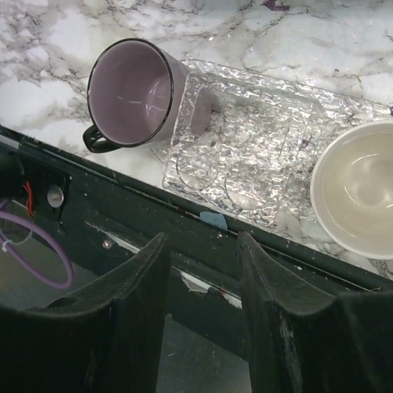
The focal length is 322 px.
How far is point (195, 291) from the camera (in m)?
0.356
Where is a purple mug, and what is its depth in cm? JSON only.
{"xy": [127, 94], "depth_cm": 31.9}
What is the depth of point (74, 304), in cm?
7.2
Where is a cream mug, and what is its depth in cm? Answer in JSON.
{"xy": [386, 188], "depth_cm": 27.2}
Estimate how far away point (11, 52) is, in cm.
44.9
